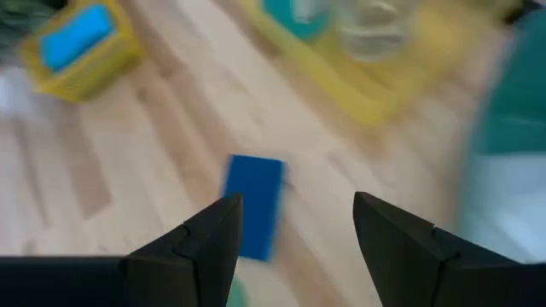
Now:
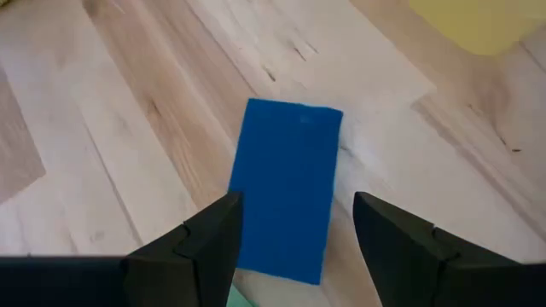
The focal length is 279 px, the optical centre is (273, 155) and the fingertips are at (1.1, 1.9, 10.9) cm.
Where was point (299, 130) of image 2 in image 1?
[260, 173]
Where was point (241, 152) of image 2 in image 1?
[227, 187]
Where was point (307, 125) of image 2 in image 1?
[264, 171]
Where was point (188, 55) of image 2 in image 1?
[198, 128]
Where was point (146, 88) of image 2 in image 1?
[174, 150]
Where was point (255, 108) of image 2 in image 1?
[236, 161]
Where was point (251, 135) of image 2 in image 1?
[233, 177]
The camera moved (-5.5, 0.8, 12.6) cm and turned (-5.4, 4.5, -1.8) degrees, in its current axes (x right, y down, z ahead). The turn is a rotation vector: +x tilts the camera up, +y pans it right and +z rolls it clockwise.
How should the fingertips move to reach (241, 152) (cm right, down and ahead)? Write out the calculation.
In image 1: (227, 187)
Lens distortion: small
With the camera's turn undone = (227, 187) rotated by (5.4, -4.5, 1.8) degrees = (204, 159)
Disparity in x = 204 - 241 = -37 px
Pixels from centre = 204 - 273 = -69 px
Depth = (focal length · move right - pixels from centre · move ahead) / disparity = (279 · (-5.5) - (-69) · 12.6) / (-37) = (-1534.5 - (-869.4)) / (-37) = -665.1 / (-37) = 18.0 cm
Right of the camera = (x - centre x) · depth / focal length = (241 - 273) · 18.0 / 279 = -2.1 cm
Down from the camera = (y - centre y) · depth / focal length = (152 - 155) · 18.0 / 279 = -0.2 cm
Offset = (right, down, depth) - fingertips = (-2.1, -0.2, 18.0) - (1.1, 1.9, 10.9) = (-3.2, -2.1, 7.1) cm
Would the fingertips close on that exact spot? no
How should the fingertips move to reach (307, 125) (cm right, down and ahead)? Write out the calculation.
In image 1: (264, 171)
Lens distortion: small
With the camera's turn undone = (264, 171) rotated by (5.4, -4.5, 1.8) degrees = (242, 144)
Disparity in x = 242 - 307 = -65 px
Pixels from centre = 242 - 273 = -31 px
Depth = (focal length · move right - pixels from centre · move ahead) / disparity = (279 · (-5.5) - (-31) · 12.6) / (-65) = (-1534.5 - (-390.6)) / (-65) = -1143.9 / (-65) = 17.6 cm
Right of the camera = (x - centre x) · depth / focal length = (307 - 273) · 17.6 / 279 = 2.1 cm
Down from the camera = (y - centre y) · depth / focal length = (125 - 155) · 17.6 / 279 = -1.9 cm
Offset = (right, down, depth) - fingertips = (2.1, -1.9, 17.6) - (1.1, 1.9, 10.9) = (1.0, -3.8, 6.7) cm
Would the fingertips close on that exact spot? no
